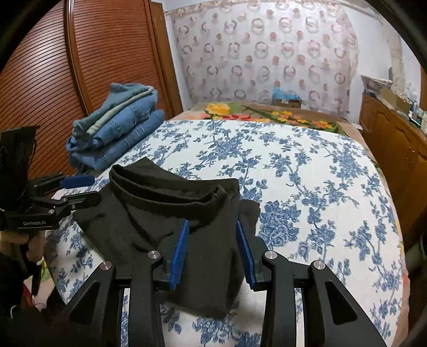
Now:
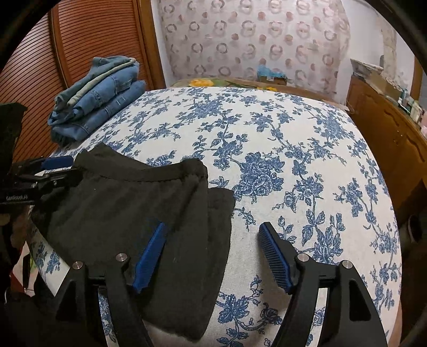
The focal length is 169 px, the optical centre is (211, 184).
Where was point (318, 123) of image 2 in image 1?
[334, 161]
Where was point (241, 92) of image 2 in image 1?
[260, 127]
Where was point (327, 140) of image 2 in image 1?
[342, 181]
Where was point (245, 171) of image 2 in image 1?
[264, 222]
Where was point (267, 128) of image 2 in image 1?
[285, 172]
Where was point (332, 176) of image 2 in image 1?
[344, 221]
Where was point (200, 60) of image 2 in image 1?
[216, 83]
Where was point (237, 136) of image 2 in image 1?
[257, 182]
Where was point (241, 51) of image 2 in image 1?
[255, 73]
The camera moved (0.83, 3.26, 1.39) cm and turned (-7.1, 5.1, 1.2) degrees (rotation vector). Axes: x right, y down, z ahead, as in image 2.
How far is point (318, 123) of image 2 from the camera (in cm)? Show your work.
In image 1: (334, 161)
Lens distortion: too large to triangulate
Estimated depth ≈ 24.5 cm
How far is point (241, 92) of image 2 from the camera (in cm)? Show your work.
In image 1: (260, 127)
Lens distortion: too large to triangulate
Estimated depth ≈ 34.0 cm
